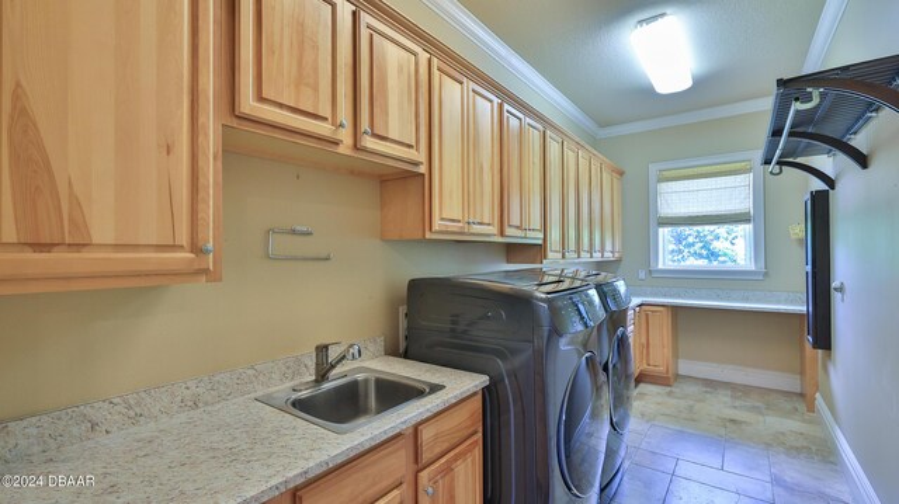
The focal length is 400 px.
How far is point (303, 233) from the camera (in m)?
1.578
